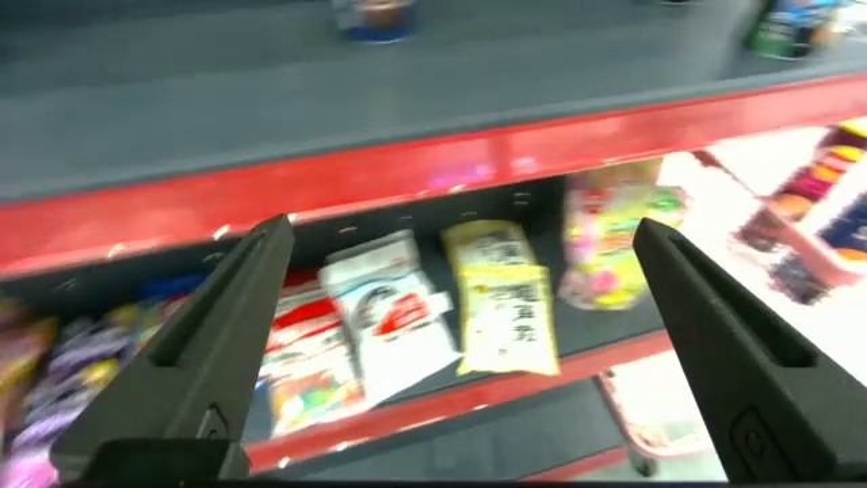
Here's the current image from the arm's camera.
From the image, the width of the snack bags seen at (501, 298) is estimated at 13.3 centimeters.
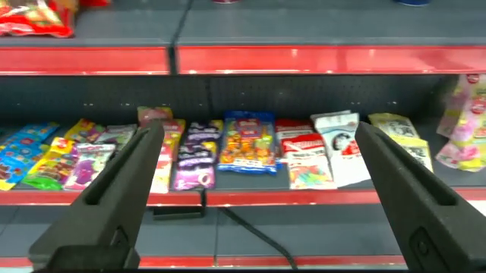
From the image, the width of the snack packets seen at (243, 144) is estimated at 15.2 centimeters.
